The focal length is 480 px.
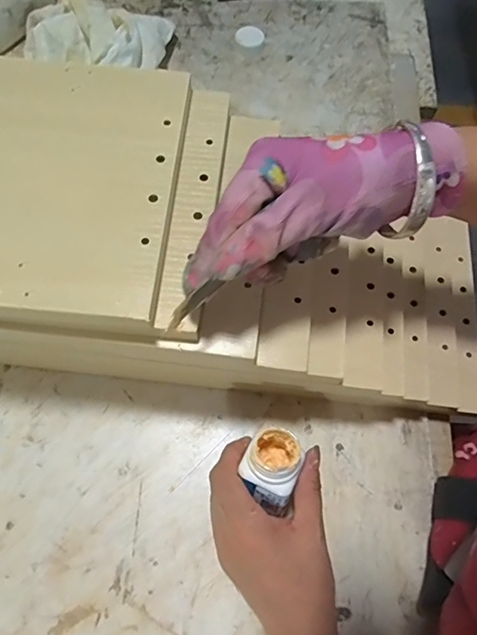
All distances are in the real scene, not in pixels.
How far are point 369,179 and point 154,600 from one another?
325 mm

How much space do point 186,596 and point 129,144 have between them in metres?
0.326

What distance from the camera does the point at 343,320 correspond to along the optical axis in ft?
1.129

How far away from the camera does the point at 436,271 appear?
428 mm

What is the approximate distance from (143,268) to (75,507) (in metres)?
0.212

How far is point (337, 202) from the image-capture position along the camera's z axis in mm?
235

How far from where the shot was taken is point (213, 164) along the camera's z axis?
334 millimetres

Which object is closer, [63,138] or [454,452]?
[63,138]

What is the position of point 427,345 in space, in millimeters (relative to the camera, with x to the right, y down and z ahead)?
(156, 23, 392)

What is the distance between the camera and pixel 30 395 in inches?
16.01

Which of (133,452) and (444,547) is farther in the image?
(133,452)

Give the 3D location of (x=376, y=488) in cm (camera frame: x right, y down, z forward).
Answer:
(11.1, 13.8, 38.4)

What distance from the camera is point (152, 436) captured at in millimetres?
394

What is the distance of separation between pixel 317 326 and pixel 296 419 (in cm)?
10.9

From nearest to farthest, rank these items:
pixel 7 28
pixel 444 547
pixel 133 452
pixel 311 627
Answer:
pixel 311 627
pixel 444 547
pixel 133 452
pixel 7 28

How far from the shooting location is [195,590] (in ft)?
1.160

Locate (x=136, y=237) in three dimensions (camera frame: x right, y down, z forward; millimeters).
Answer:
(-63, -49, 291)

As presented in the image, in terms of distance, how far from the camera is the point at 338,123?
0.536 meters

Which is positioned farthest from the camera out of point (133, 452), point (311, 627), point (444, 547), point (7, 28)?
point (7, 28)

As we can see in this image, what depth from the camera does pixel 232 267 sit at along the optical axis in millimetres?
240

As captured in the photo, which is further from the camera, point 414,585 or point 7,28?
point 7,28

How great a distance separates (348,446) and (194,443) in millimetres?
128

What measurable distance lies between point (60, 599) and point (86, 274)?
24.5 cm
